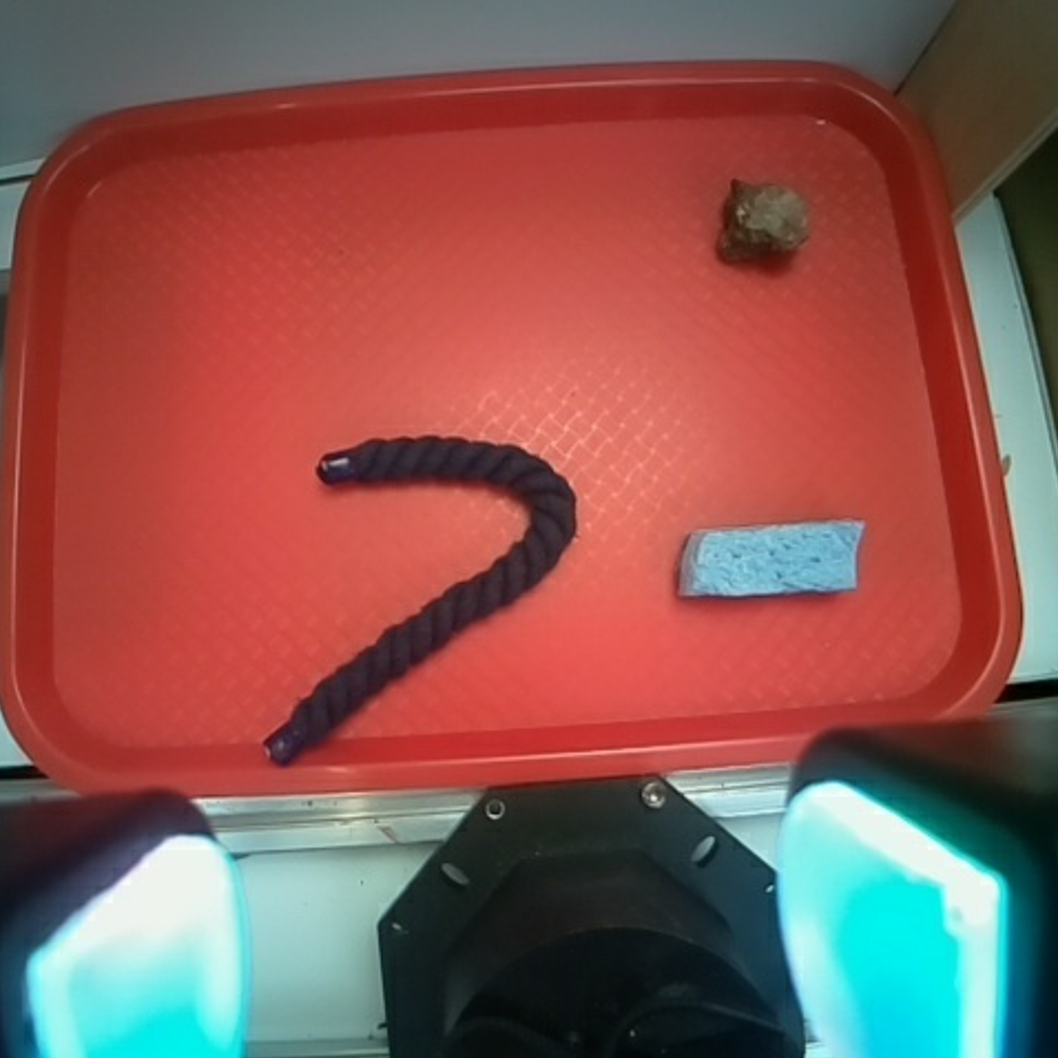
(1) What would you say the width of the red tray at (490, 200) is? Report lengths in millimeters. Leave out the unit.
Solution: 408
